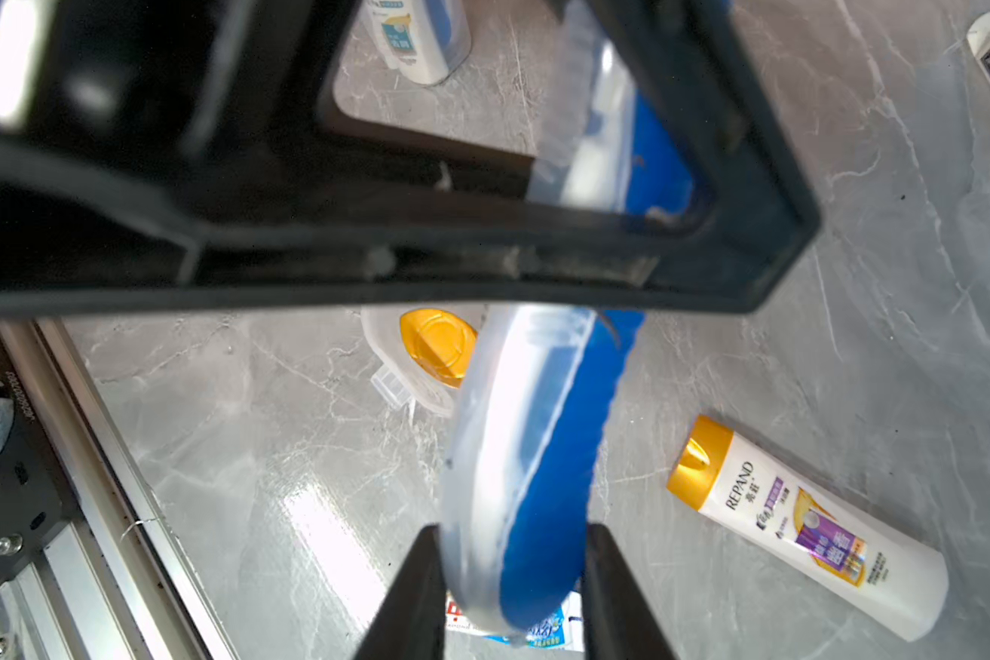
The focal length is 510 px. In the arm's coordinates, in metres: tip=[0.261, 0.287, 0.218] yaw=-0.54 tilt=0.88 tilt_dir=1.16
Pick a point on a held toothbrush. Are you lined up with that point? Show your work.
Held toothbrush: at (534, 448)
Going straight down, the gripper lands at: (516, 551)
Gap right in the image: about 0.006 m
Gap up in the image: about 0.015 m
Image right, in the arm's axes = (cos(yaw), sin(yaw)) = (cos(-0.54), sin(-0.54)) = (0.858, -0.514)
Image up, in the arm's axes = (-sin(yaw), cos(yaw)) = (0.514, 0.858)
Move = gap right * image right + gap up * image up = 0.006 * (0.858, -0.514) + 0.015 * (0.514, 0.858) = (0.013, 0.010) m
Goal = tip + move = (0.261, 0.287) + (0.013, 0.010) = (0.274, 0.297) m
Length of the move = sqrt(0.013^2 + 0.010^2) = 0.016 m
Lined up (within 0.02 m)? 0.016 < 0.02, so yes
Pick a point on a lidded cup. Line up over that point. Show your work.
Lidded cup: at (424, 1)
Going straight down, the gripper lands at: (516, 551)
Gap right in the image: about -0.083 m
Gap up in the image: about 0.291 m
Image right, in the arm's axes = (cos(yaw), sin(yaw)) = (cos(-0.54), sin(-0.54)) = (0.858, -0.514)
Image up, in the arm's axes = (-sin(yaw), cos(yaw)) = (0.514, 0.858)
Move = gap right * image right + gap up * image up = -0.083 * (0.858, -0.514) + 0.291 * (0.514, 0.858) = (0.078, 0.292) m
Goal = tip + move = (0.261, 0.287) + (0.078, 0.292) = (0.339, 0.579) m
Length of the move = sqrt(0.078^2 + 0.292^2) = 0.302 m
Lined up already (within 0.02 m)? 0.302 >= 0.02, so no
